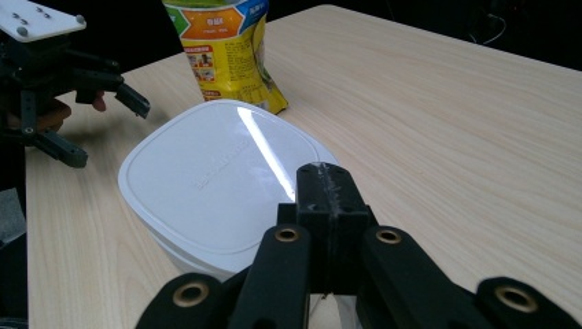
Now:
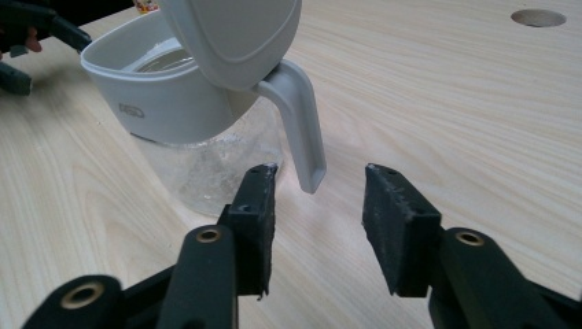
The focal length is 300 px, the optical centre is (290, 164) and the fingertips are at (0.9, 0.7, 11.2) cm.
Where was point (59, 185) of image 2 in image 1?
[103, 265]
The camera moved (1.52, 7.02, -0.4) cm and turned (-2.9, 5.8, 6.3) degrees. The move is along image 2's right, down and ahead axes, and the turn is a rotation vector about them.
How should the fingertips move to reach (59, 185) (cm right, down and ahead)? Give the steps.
Match in image 1: (103, 265)
Lens distortion: small
With the camera's turn undone = (103, 265) rotated by (2.9, -5.8, -6.3) degrees = (74, 277)
Shift in y = 277 - 185 = 92 px
Pixels from centre = 277 - 164 = 113 px
Depth = (focal length * move down - pixels from centre * move ahead) / shift = (300 * 7.02 - 113 * (-0.4)) / 92 = (2106 - (-45.2)) / 92 = 2151.2 / 92 = 23.4 cm
Right of the camera: about -18.2 cm
Down from the camera: about 1.7 cm
Offset = (right, down, depth) - fingertips = (-18.2, 1.7, 23.4) - (0.9, 0.7, 11.2) = (-19.1, 1.0, 12.2) cm
Would the fingertips close on that exact spot? no
